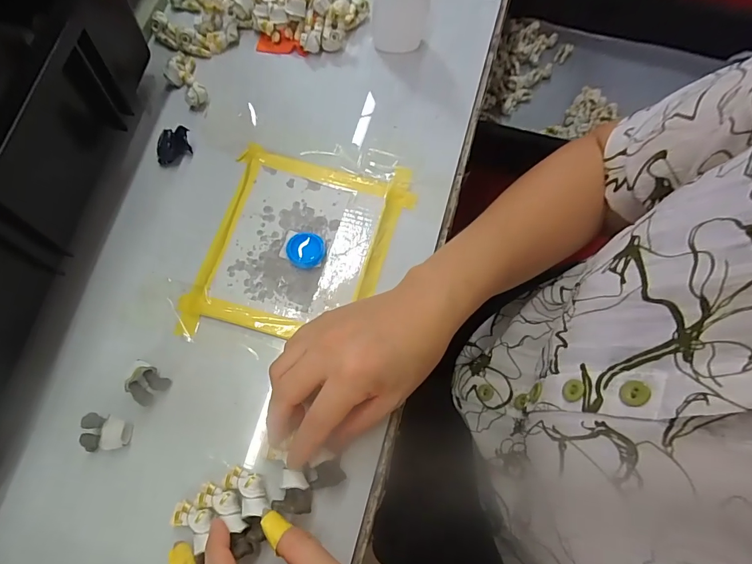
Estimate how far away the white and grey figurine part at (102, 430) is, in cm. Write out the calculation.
Endpoints: (80, 432), (132, 432)
Actual span: about 3.5 cm
Apparent span = 132 - 80 = 52 px
Focal length: about 400 px
Distance = focal length * actual span / apparent span = 400 * 3.5 / 52 = 26.9 cm
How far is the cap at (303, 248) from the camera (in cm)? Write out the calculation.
Endpoints: (284, 250), (326, 250)
Actual span: about 3.3 cm
Apparent span = 326 - 284 = 42 px
Distance = focal length * actual span / apparent span = 400 * 3.3 / 42 = 31.4 cm
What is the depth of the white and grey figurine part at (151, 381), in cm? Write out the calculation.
Endpoints: (135, 365), (167, 391)
Actual span: about 2.9 cm
Apparent span = sqrt((167 - 135)^2 + (391 - 365)^2) = 41 px
Distance = focal length * actual span / apparent span = 400 * 2.9 / 41 = 28.3 cm
